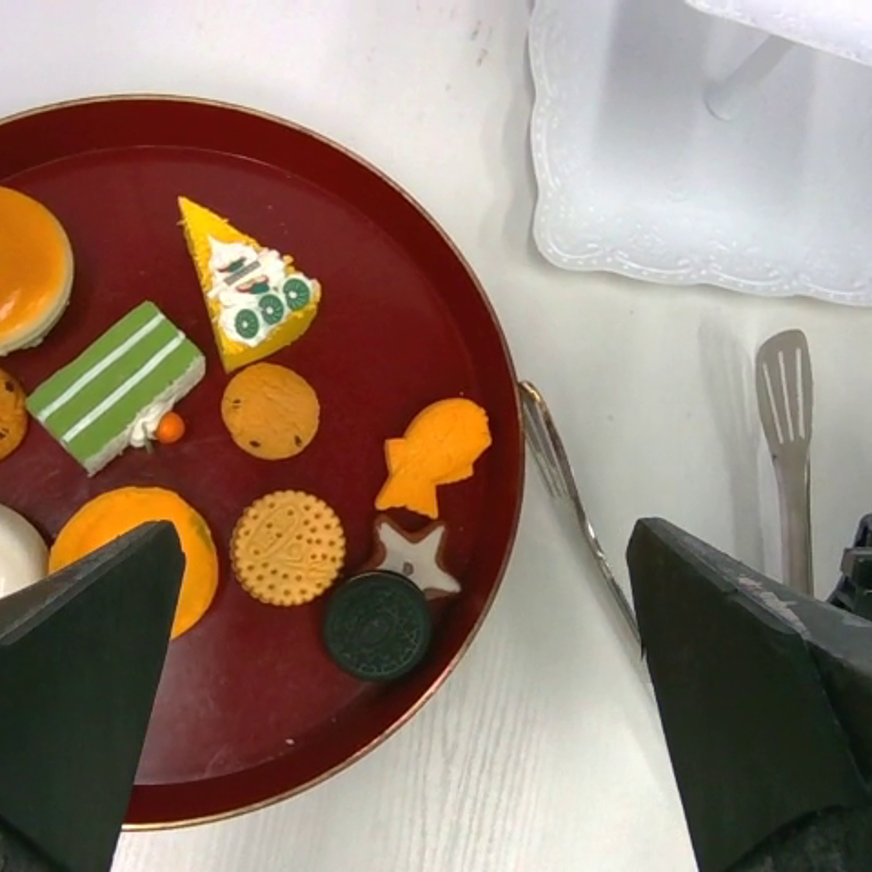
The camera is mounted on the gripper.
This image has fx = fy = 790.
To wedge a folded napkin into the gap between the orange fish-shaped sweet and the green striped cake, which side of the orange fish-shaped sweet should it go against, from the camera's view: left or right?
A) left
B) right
A
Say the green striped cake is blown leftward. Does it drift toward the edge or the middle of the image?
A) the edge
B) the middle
A
